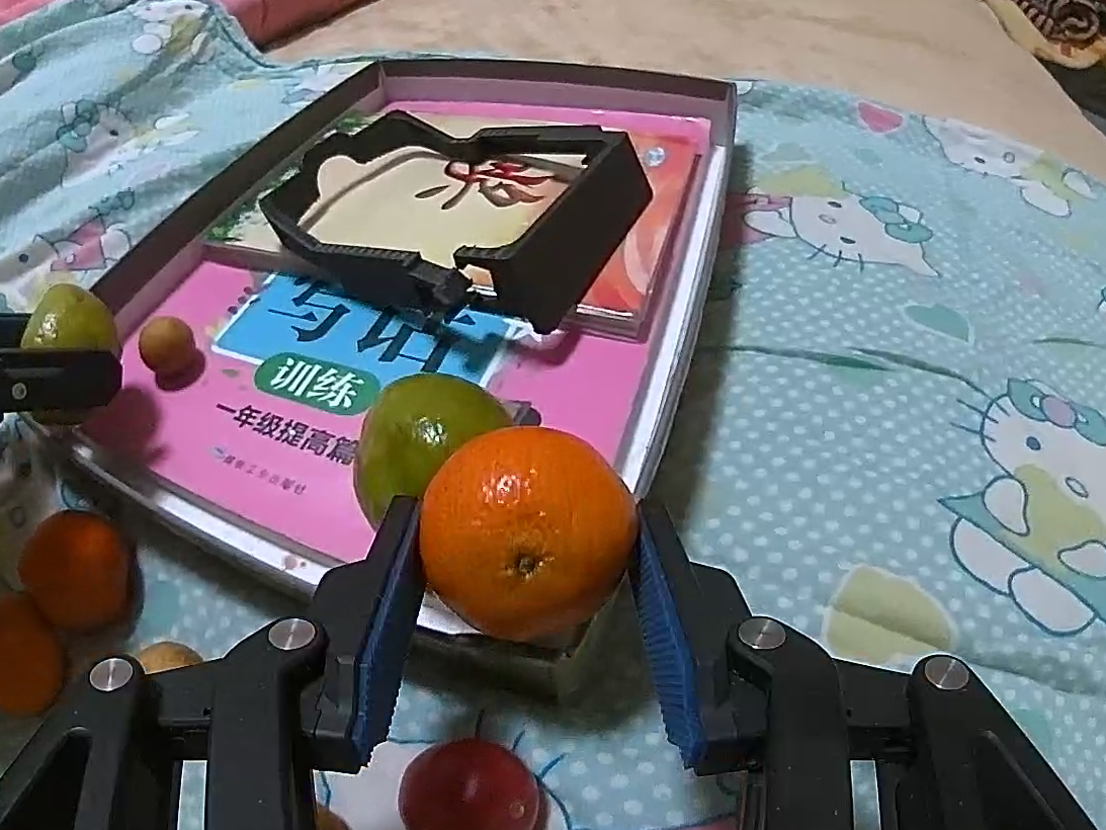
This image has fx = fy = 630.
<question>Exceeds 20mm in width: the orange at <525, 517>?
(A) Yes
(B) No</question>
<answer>A</answer>
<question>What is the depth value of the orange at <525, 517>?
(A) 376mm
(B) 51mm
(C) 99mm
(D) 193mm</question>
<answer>C</answer>
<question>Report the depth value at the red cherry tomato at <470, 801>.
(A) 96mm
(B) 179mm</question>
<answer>A</answer>
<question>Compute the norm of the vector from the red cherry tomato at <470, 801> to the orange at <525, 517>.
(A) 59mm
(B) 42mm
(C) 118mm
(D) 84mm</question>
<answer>A</answer>
